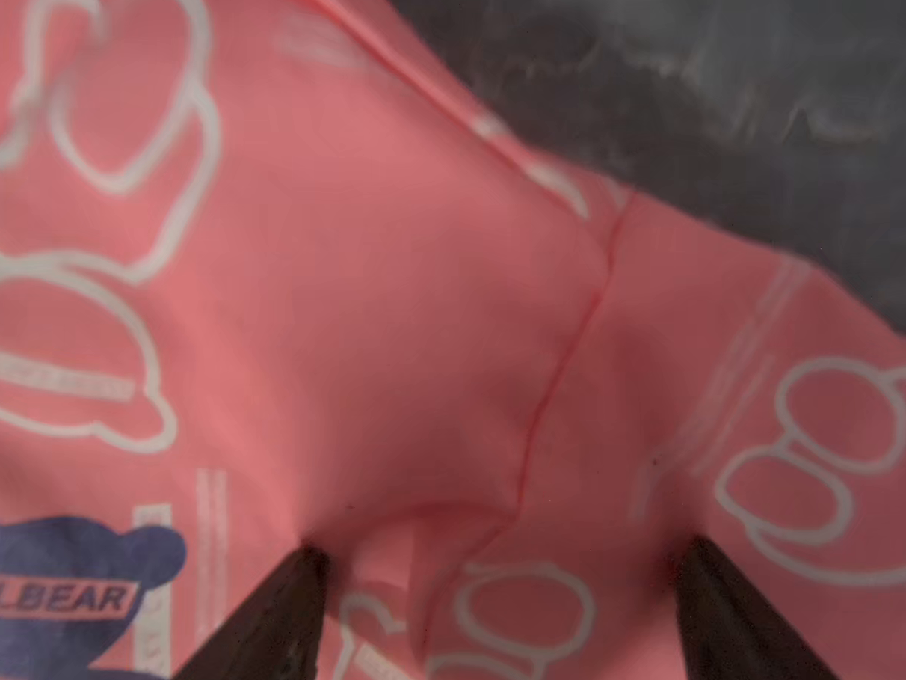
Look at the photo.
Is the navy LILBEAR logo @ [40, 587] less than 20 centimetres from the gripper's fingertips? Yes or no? Yes
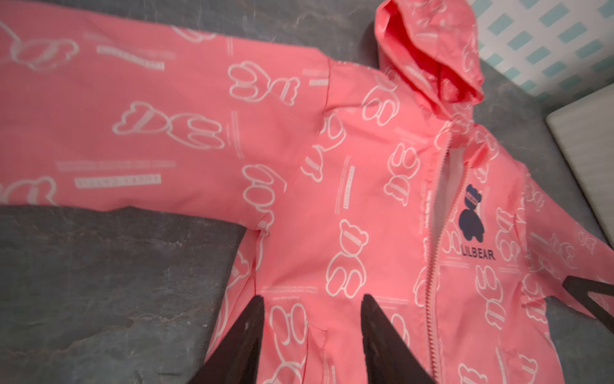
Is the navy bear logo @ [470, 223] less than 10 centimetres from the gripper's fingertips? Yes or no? No
